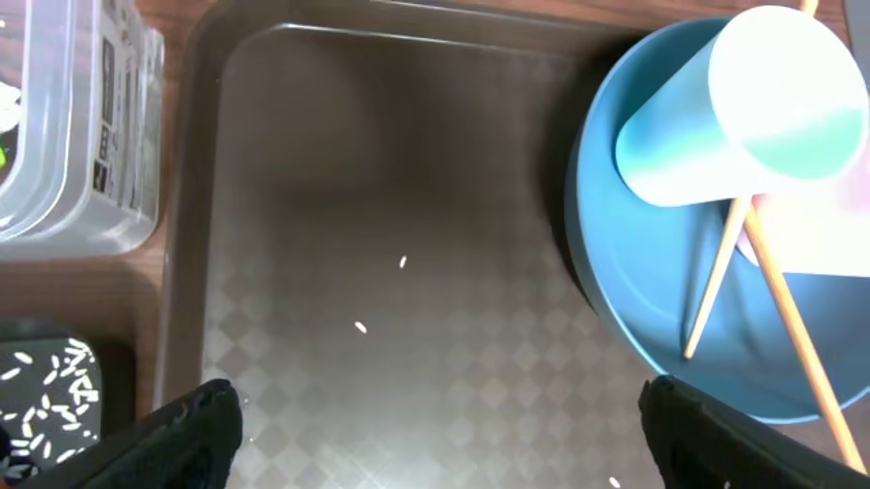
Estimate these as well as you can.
(1) If you push the light blue cup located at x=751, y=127 toward the centre of the photo, on which side of it are you, left or right?
Solution: right
(2) To keep the light blue cup in view, which half of the photo should you cover, the right or left?
Solution: left
